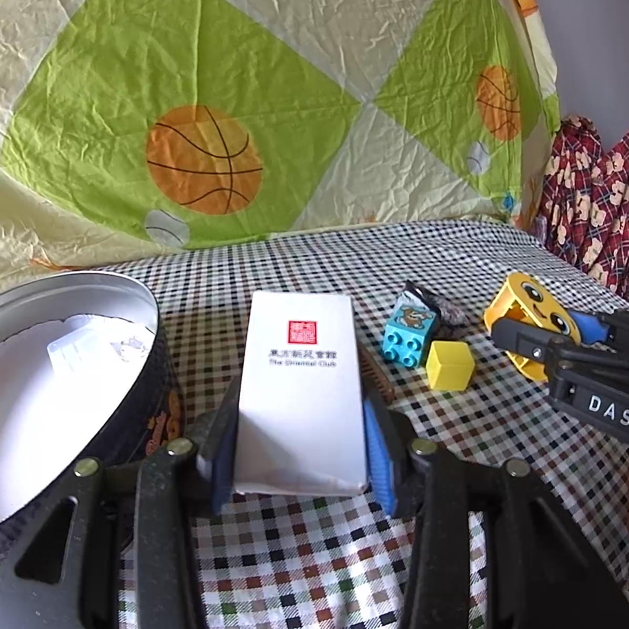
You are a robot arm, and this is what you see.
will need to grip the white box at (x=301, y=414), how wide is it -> 1.6 in
